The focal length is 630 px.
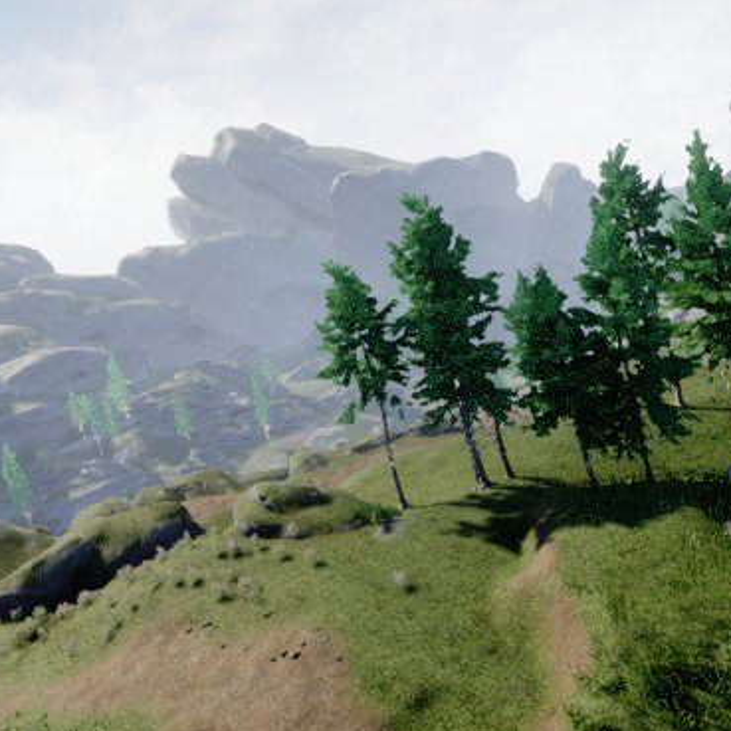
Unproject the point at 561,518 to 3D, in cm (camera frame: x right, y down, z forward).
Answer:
(674, 533, 2483)

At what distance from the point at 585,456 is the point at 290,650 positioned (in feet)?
43.9

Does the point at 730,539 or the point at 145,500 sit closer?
the point at 730,539

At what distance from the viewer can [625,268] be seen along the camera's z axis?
25.0 metres

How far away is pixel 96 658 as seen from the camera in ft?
87.6

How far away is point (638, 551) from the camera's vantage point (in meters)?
21.0

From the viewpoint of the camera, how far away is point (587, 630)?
1902 cm

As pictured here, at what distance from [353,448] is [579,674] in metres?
52.9

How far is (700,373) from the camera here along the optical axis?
4131 cm

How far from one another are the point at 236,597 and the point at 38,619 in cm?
1371

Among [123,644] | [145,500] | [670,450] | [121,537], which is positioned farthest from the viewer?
[145,500]

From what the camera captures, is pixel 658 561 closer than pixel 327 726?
No

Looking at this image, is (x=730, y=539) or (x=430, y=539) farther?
(x=430, y=539)

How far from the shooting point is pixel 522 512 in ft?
89.4

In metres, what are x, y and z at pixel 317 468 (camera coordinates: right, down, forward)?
(-5.41, 10.49, 67.07)

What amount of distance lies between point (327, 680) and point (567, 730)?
7.18 meters

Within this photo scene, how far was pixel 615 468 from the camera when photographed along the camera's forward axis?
31049 mm

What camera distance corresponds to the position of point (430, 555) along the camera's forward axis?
85.8ft

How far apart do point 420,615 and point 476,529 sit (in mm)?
5450

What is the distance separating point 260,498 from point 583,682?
17590 millimetres

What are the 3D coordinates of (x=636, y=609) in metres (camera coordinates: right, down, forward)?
(6.88, 6.27, 18.76)

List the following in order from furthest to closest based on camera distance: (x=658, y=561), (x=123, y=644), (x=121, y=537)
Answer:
(x=121, y=537) → (x=123, y=644) → (x=658, y=561)

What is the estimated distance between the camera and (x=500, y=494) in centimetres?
2959
